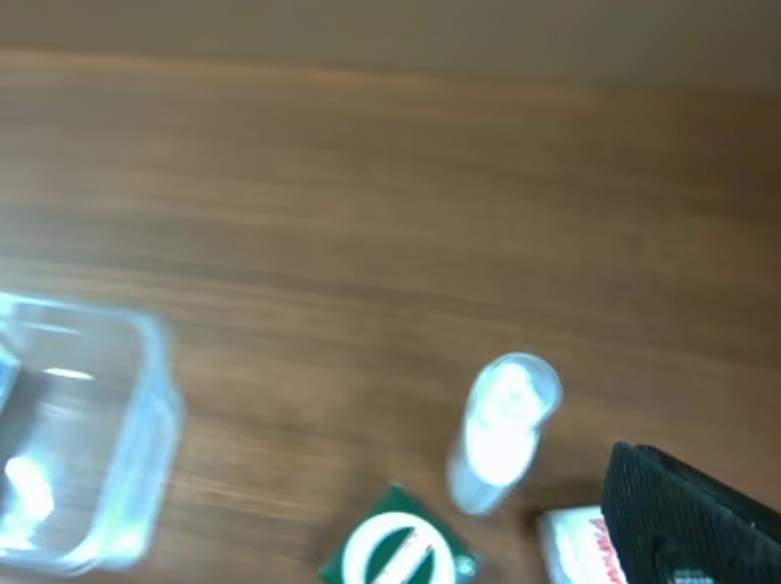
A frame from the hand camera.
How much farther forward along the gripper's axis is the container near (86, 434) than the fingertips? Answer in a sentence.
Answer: The container near (86, 434) is 0.252m ahead.
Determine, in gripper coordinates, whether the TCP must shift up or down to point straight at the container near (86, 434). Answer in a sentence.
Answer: It's down in the gripper's frame.
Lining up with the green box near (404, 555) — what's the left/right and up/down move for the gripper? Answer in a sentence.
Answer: I'd say 0.048m right and 0.226m down.
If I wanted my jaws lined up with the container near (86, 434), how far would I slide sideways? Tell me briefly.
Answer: Around 0.148m left.
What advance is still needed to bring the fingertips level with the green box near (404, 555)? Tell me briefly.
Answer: Around 0.168m forward.
